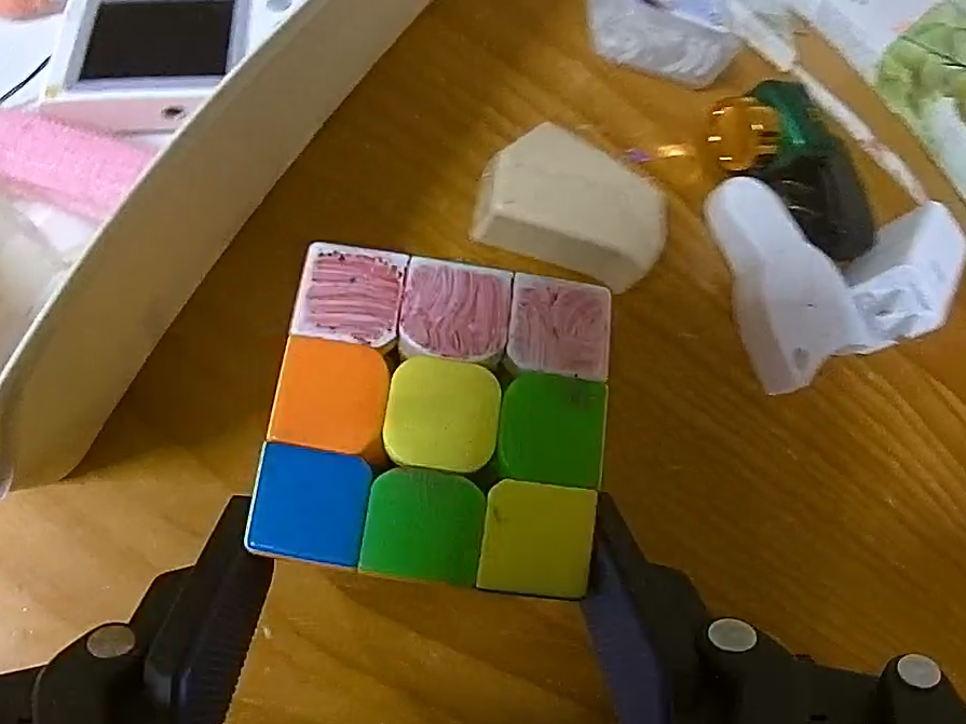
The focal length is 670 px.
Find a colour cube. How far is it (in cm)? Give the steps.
Pixel: (434, 444)
Edge pixels: (275, 398), (604, 445)
Span in the image = sqrt((604 - 275)**2 + (445 - 398)**2) = 332 px
Real span ~ 5.2 cm
Distance from the camera = focal length * real span / span in the image = 670 * 5.2 / 332 = 10.5 cm
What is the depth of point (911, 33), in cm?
28.9
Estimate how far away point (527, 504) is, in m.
0.098
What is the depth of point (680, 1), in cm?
23.3
